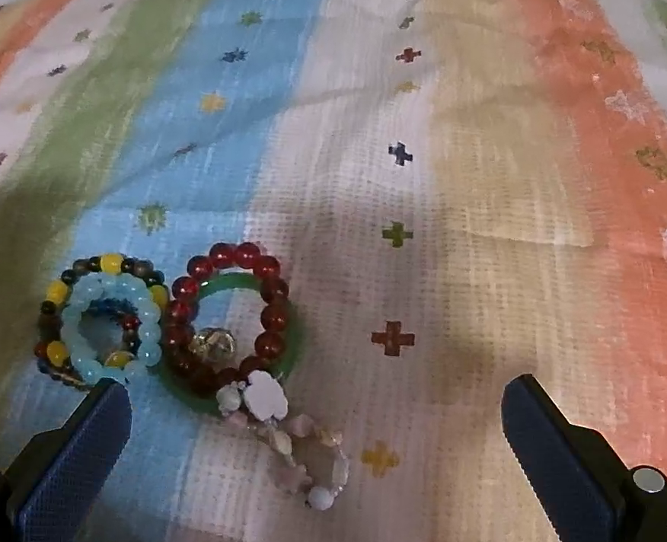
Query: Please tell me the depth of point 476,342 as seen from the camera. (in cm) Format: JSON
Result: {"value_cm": 21.2}
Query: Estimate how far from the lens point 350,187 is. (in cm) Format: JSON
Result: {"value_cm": 26.2}
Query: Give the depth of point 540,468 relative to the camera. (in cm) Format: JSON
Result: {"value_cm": 9.2}
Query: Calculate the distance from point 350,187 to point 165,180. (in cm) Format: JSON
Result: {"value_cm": 11.6}
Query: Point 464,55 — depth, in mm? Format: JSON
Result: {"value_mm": 332}
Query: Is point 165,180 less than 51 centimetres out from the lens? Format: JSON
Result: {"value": true}
